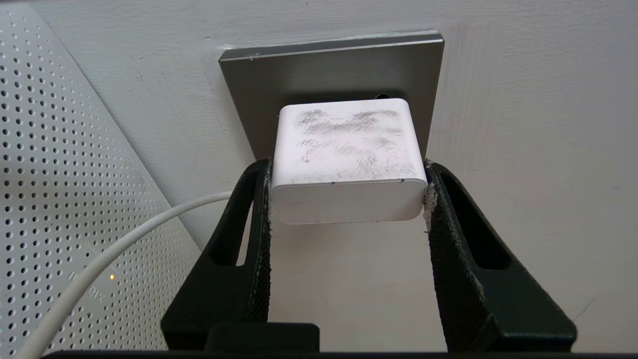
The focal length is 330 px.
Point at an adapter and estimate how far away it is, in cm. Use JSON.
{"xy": [348, 159], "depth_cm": 12.0}
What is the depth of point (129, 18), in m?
0.124
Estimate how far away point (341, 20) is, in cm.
12.1
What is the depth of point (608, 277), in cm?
26.2
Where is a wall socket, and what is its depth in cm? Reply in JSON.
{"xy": [331, 70], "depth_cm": 12.8}
